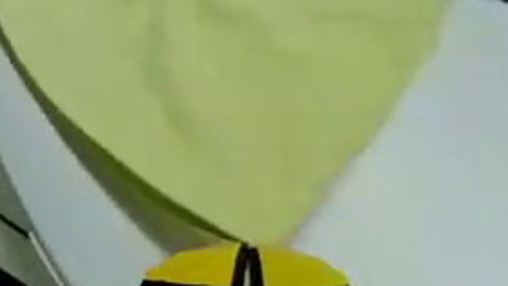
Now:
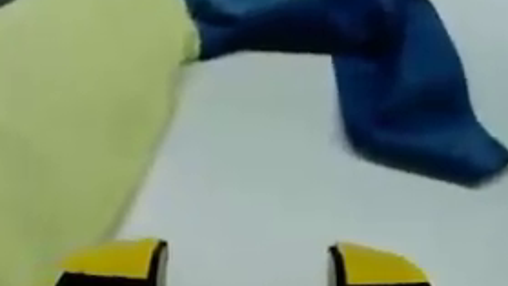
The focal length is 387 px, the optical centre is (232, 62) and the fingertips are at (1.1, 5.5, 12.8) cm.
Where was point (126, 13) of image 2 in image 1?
out of view
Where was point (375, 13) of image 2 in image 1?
out of view
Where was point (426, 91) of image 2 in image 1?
out of view
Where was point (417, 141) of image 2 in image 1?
out of view
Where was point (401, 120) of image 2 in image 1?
out of view
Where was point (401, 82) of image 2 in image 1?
out of view
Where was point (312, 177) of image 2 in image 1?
out of view
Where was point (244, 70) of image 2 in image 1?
[498, 17]
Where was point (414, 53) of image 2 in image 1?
out of view
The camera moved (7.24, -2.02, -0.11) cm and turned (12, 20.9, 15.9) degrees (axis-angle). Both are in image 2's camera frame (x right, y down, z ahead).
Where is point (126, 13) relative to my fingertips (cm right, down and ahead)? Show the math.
In image 1: out of view, so can't triangulate
Depth ≈ 33.1 cm
Right of the camera ≈ -9.4 cm
Down from the camera ≈ -4.4 cm
From the fingertips = (right, down, depth) − fingertips = (-9.4, -4.4, 33.1) − (1.1, 5.5, 12.8) = (-10.5, -9.9, 20.3) cm
Between the fingers? no
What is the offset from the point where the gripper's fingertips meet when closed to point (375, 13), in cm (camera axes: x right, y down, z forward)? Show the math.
In image 1: out of view, so can't triangulate
Depth ≈ 26.0 cm
Right of the camera ≈ 10.2 cm
Down from the camera ≈ -3.5 cm
From the fingertips = (right, down, depth) − fingertips = (10.2, -3.5, 26.0) − (1.1, 5.5, 12.8) = (9.1, -9.0, 13.2) cm
Between the fingers? no
